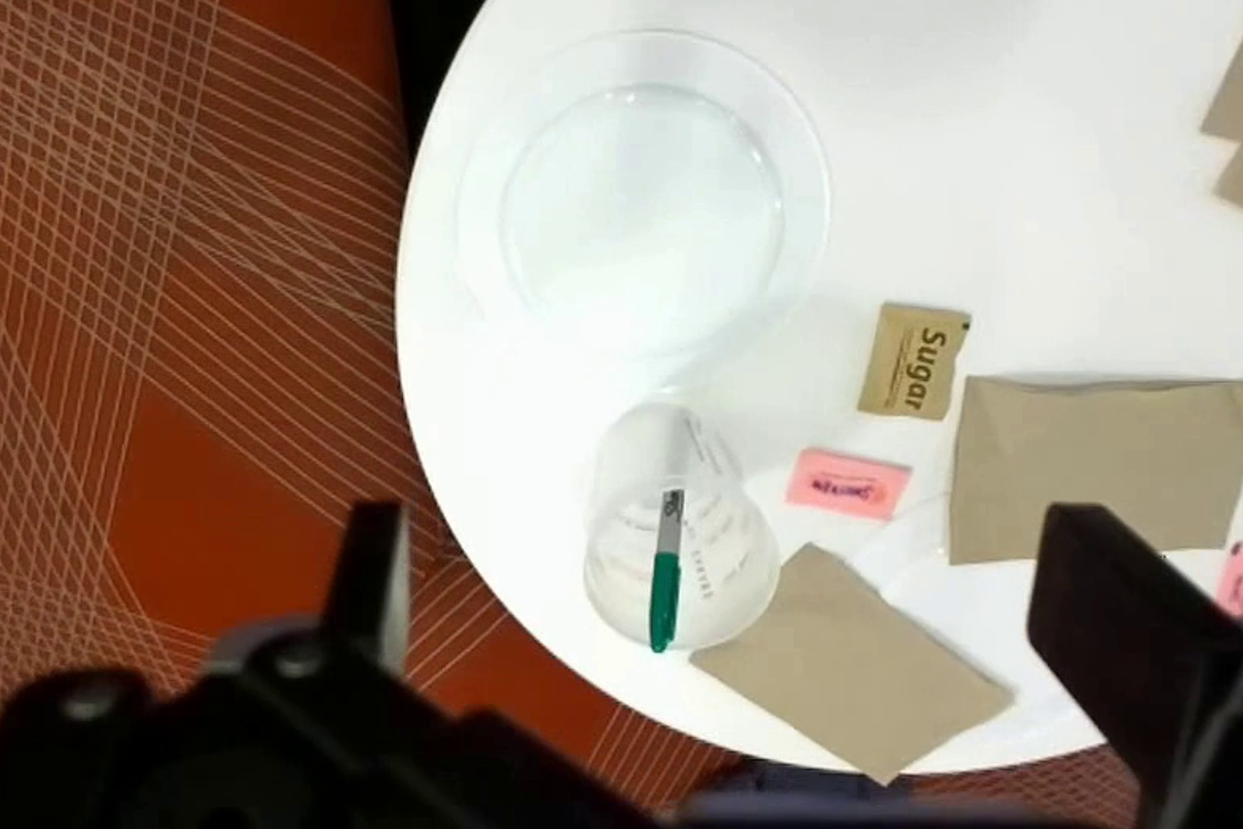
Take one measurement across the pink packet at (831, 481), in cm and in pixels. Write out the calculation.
Physical span ≈ 6.0 cm
Endpoints: (794, 474), (898, 496)
Span in the image = √((898 − 794)² + (496 − 474)²) = 106 px
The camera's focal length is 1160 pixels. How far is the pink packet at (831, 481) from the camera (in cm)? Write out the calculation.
Distance = focal length × physical span / span in the image = 1160 × 6.0 / 106 = 65.7 cm
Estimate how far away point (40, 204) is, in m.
0.866
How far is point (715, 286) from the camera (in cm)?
60.0
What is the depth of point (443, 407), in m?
0.637
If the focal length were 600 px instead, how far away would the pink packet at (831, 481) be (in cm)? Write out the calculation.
Distance = focal length × physical span / span in the image = 600 × 6.0 / 106 = 34.0 cm
